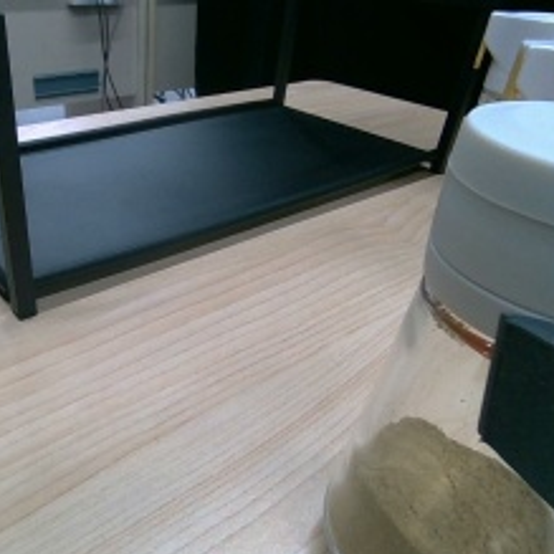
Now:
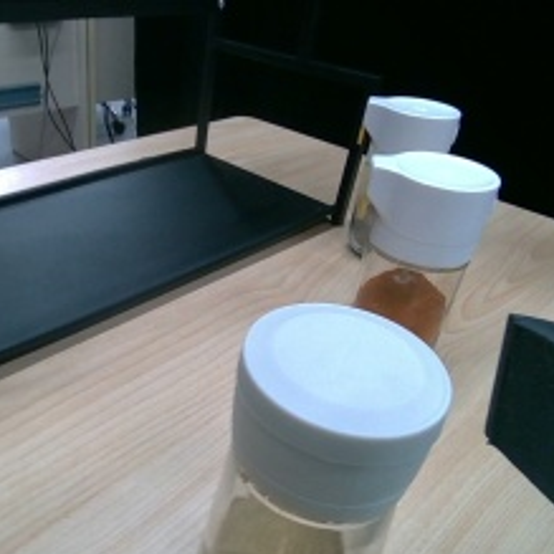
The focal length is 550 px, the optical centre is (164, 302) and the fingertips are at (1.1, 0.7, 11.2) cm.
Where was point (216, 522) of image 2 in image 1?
[366, 437]
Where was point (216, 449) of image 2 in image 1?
[330, 379]
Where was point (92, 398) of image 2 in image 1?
[178, 322]
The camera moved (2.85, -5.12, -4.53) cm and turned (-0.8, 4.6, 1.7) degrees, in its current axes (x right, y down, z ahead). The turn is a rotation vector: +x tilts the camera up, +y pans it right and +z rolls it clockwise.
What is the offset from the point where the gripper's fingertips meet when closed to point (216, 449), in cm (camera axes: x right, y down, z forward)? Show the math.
Match in image 1: (330, 379)
Lens distortion: small
With the camera's turn undone = (330, 379) rotated by (0.8, -4.6, -1.7) degrees = (285, 365)
Shift in y = 365 - 449 = -84 px
Pixels from centre = 365 - 302 = 63 px
Depth = (focal length * move down - pixels from centre * move ahead) / shift = (550 * (-5.12) - 63 * (-4.53)) / (-84) = (-2816 - (-285.39)) / (-84) = -2530.61 / (-84) = 30.1 cm
Right of the camera = (x - centre x) * depth / focal length = (216 - 164) * 30.1 / 550 = 2.8 cm
Down from the camera = (y - centre y) * depth / focal length = (449 - 302) * 30.1 / 550 = 8.0 cm
From the fingertips = (right, down, depth) - fingertips = (2.8, 8.0, 30.1) - (1.1, 0.7, 11.2) = (1.7, 7.3, 18.9) cm
Between the fingers? no
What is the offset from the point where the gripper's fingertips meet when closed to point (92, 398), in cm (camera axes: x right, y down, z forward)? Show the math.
Match in image 1: (178, 322)
Lens distortion: small
With the camera's turn undone = (178, 322) rotated by (0.8, -4.6, -1.7) degrees = (134, 315)
Shift in y = 315 - 398 = -83 px
Pixels from centre = 315 - 302 = 13 px
Depth = (focal length * move down - pixels from centre * move ahead) / shift = (550 * (-5.12) - 13 * (-4.53)) / (-83) = (-2816 - (-58.89)) / (-83) = -2757.11 / (-83) = 33.2 cm
Right of the camera = (x - centre x) * depth / focal length = (92 - 164) * 33.2 / 550 = -4.3 cm
Down from the camera = (y - centre y) * depth / focal length = (398 - 302) * 33.2 / 550 = 5.8 cm
From the fingertips = (right, down, depth) - fingertips = (-4.3, 5.8, 33.2) - (1.1, 0.7, 11.2) = (-5.4, 5.1, 22.0) cm
Between the fingers? no
